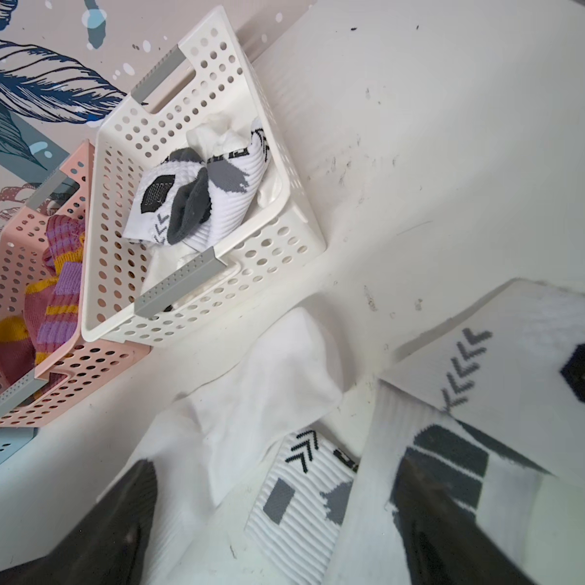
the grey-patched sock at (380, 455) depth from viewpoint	0.178 metres
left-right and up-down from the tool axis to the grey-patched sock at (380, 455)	0.057 metres to the right, then 0.067 metres down
